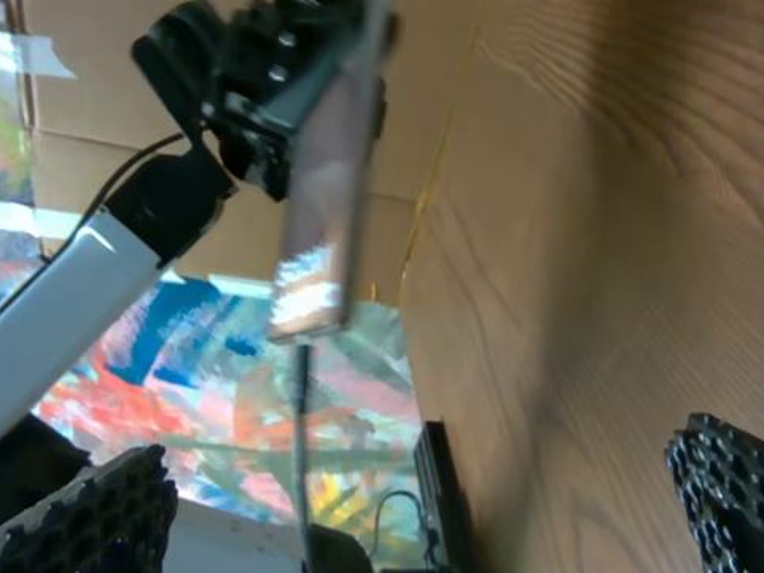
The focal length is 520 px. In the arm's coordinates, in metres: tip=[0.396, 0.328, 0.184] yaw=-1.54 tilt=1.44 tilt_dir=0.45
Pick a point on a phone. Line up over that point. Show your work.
Phone: at (327, 207)
Where the gripper would land: right of the image
Offset right in the image ≈ -0.055 m
Offset up in the image ≈ 0.128 m
Image right, in the arm's axes = (cos(yaw), sin(yaw)) = (cos(-1.54), sin(-1.54)) = (0.031, -1.000)
Image up, in the arm's axes = (-sin(yaw), cos(yaw)) = (1.000, 0.031)
Move = offset right × image right + offset up × image up = -0.055 × (0.031, -1.000) + 0.128 × (1.000, 0.031) = (0.126, 0.059) m
Goal = tip + move = (0.396, 0.328) + (0.126, 0.059) = (0.522, 0.387) m
Length of the move = √(0.126² + 0.059²) = 0.139 m
Lined up before the move (within 0.02 m)? 0.139 ≥ 0.02, so no
